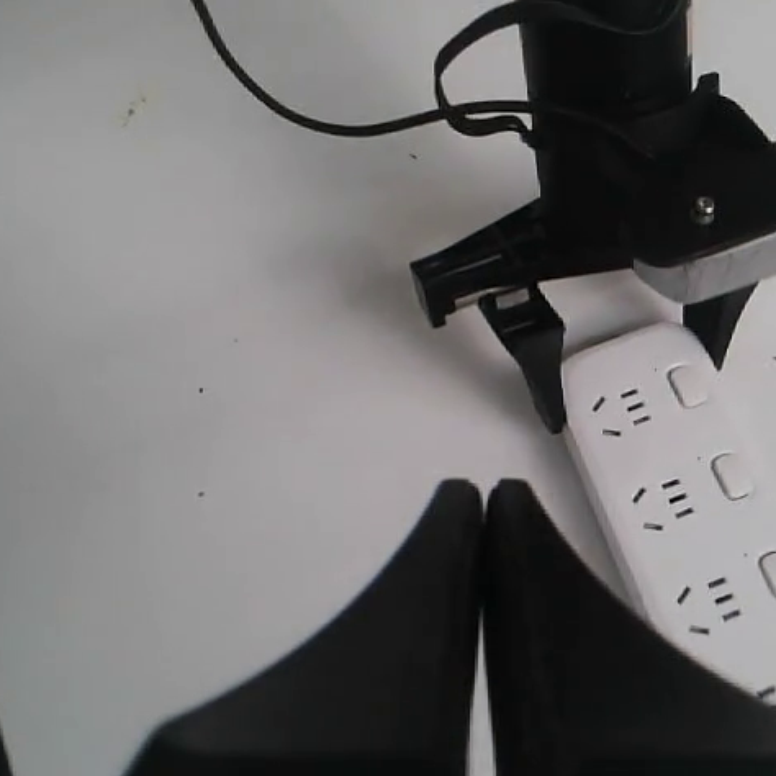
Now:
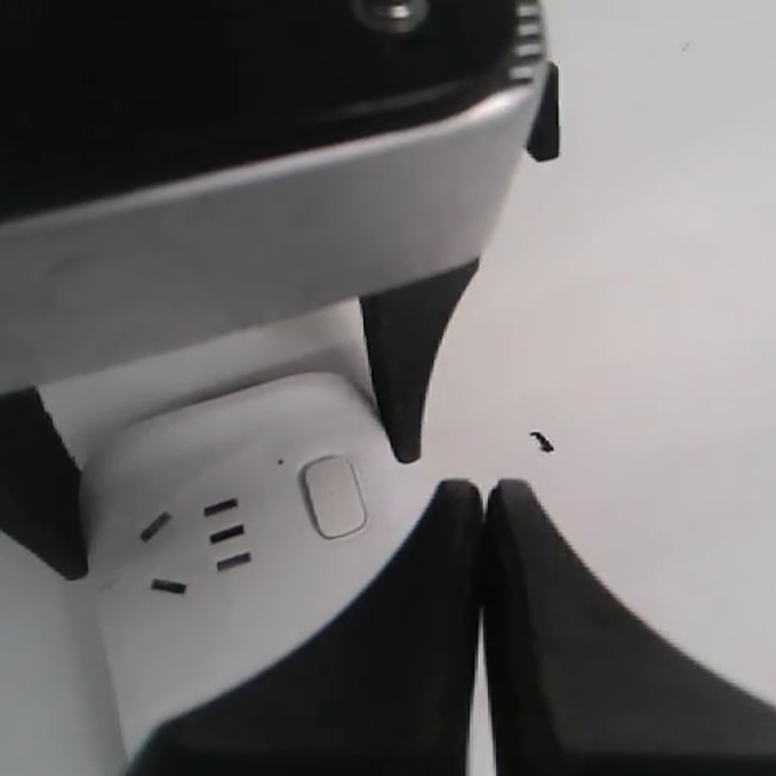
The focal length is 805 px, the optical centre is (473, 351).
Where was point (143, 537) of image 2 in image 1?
[593, 410]
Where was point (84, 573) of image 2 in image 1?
[560, 430]
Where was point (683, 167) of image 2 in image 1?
out of view
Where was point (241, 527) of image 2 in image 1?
[642, 403]
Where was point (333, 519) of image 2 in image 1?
[689, 398]
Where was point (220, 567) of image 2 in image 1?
[635, 423]
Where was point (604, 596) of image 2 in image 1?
on the gripper
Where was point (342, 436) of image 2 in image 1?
[686, 355]
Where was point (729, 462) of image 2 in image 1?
out of view
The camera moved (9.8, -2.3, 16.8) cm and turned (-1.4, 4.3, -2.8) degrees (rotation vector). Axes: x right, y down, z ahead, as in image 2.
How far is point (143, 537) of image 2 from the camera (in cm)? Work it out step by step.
Same point in image 1: (593, 410)
Lens distortion: small
Without the rotation = (593, 410) rotated by (1.4, -4.3, 2.8) degrees = (529, 394)
Disparity in x = 529 - 143 = 386 px
Pixels from centre = 529 - 473 = 56 px
Depth = (focal length · move right - pixels from centre · move ahead) / disparity = (805 · 9.8 - 56 · 16.8) / 386 = (7889 - 940.8) / 386 = 6948.2 / 386 = 18.0 cm
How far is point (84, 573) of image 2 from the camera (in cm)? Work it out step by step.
Same point in image 1: (560, 430)
Lens distortion: small
Without the rotation = (560, 430) rotated by (1.4, -4.3, 2.8) degrees = (496, 412)
Disparity in x = 496 - 84 = 412 px
Pixels from centre = 496 - 473 = 23 px
Depth = (focal length · move right - pixels from centre · move ahead) / disparity = (805 · 9.8 - 23 · 16.8) / 412 = (7889 - 386.4) / 412 = 7502.6 / 412 = 18.2 cm
